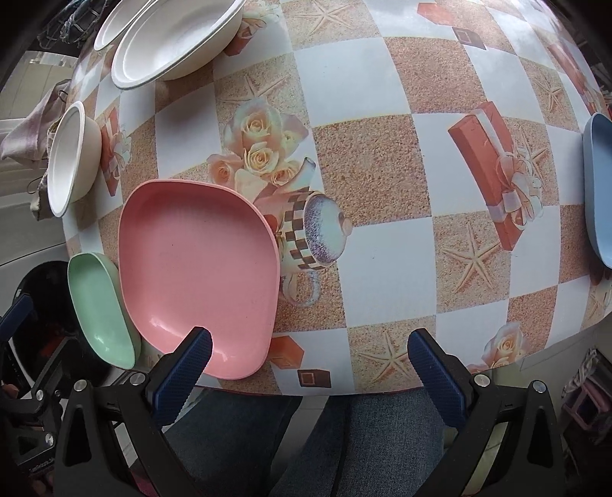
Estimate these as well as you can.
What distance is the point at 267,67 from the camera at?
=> About 11.3cm
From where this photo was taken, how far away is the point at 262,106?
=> About 12.0cm
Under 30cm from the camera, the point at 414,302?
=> Yep
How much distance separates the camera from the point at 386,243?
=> About 12.4cm
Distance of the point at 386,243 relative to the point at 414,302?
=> About 3.9cm
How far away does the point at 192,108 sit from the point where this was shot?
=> About 12.8cm
